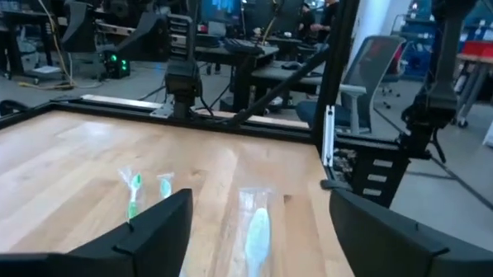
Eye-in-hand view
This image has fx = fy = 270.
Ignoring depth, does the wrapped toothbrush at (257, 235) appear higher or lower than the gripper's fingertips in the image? In the image, the wrapped toothbrush at (257, 235) appears lower than the gripper's fingertips.
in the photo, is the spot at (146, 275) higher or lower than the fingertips The spot at (146, 275) is lower in the photo.
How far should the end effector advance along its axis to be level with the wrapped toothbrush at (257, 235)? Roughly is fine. It's 21cm.
